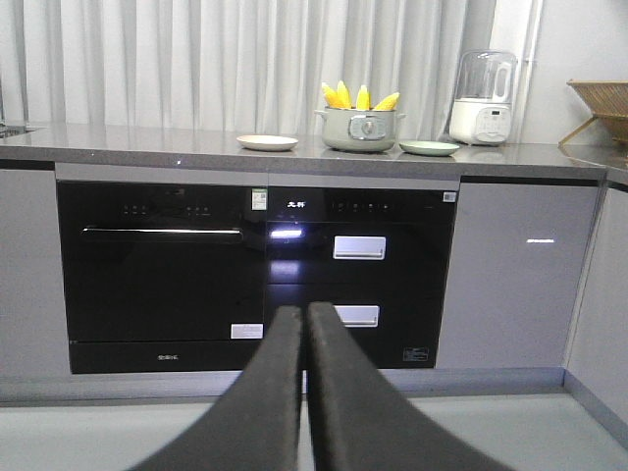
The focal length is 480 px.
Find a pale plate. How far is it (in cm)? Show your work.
Position in the image: (424, 147)
Opposite edges: (400, 147), (456, 149)
Size in the image = √((456 − 400)² + (149 − 147)²) = 56 px
Actual size ≈ 17.6 cm
Depth = focal length × actual size / size in the image = 480 × 17.6 / 56 = 150.9 cm
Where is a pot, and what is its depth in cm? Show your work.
Position in the image: (349, 130)
Opposite edges: (323, 128), (396, 131)
Size in the image = √((396 − 323)² + (131 − 128)²) = 73 px
Actual size ≈ 23.2 cm
Depth = focal length × actual size / size in the image = 480 × 23.2 / 73 = 152.5 cm
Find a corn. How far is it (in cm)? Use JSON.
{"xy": [389, 102], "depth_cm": 160.9}
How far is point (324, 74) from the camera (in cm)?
196.1
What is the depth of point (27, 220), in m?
1.361
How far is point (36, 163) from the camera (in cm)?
132.7
